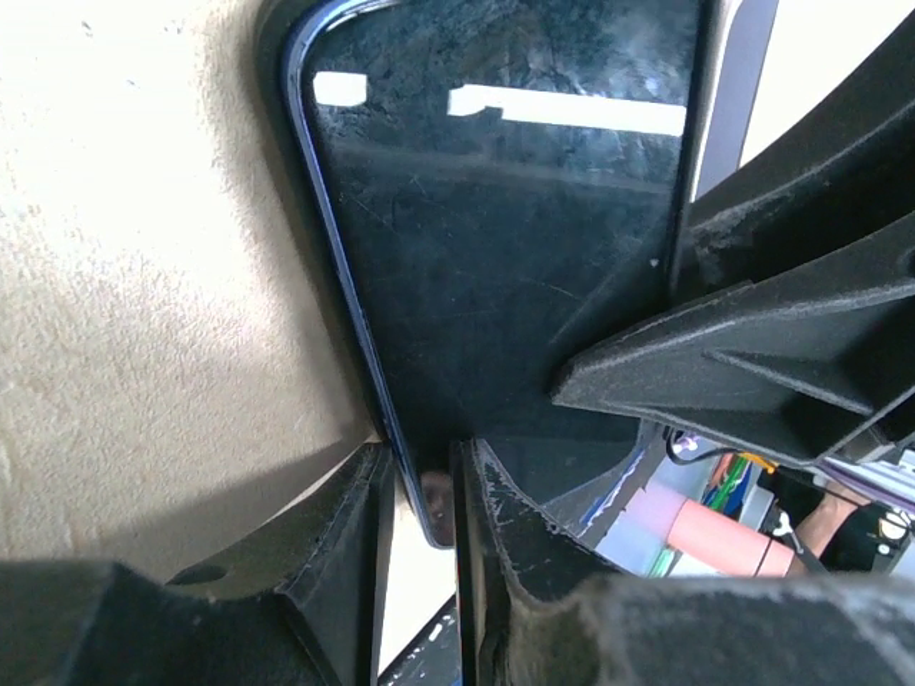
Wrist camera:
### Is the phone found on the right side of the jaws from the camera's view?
yep

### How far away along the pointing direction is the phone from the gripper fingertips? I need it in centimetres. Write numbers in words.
two centimetres

